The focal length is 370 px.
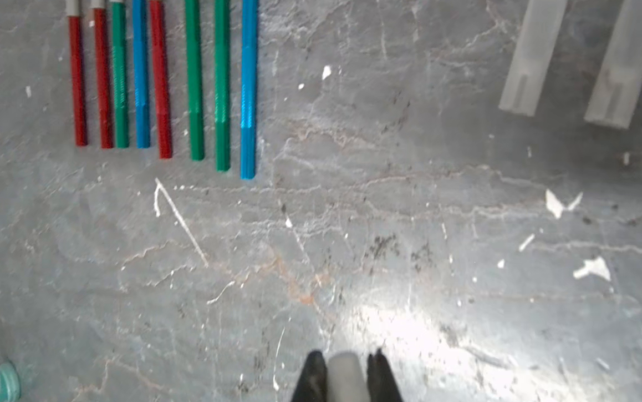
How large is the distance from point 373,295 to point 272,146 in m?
0.089

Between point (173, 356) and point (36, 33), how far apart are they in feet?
0.933

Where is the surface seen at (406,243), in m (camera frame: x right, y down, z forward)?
(0.039, 0.017, 0.169)

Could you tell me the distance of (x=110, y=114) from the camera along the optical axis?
287 mm

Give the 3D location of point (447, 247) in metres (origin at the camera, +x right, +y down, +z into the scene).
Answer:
(0.054, 0.018, 0.159)

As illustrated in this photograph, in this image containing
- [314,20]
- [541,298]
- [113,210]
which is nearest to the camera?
[541,298]

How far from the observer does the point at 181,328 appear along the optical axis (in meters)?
0.281

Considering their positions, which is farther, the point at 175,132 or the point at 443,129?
the point at 175,132

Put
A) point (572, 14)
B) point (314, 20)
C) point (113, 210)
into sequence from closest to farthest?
1. point (572, 14)
2. point (314, 20)
3. point (113, 210)

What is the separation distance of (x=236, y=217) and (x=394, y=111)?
0.117 metres

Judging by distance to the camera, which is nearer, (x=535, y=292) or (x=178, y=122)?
(x=535, y=292)

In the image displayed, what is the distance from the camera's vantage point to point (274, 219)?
0.213m

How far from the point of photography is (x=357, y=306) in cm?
19.1

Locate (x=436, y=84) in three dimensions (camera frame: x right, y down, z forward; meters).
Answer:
(0.048, -0.045, 0.147)

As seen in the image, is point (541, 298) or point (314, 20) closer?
point (541, 298)

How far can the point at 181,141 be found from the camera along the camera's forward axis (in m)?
0.248

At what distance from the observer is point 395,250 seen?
17.3cm

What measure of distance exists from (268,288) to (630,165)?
181 mm

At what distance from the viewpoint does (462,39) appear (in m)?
0.138

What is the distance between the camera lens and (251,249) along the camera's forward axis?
22.7 cm

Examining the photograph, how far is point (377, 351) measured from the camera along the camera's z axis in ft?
0.619

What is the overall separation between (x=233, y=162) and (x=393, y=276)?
0.111 meters
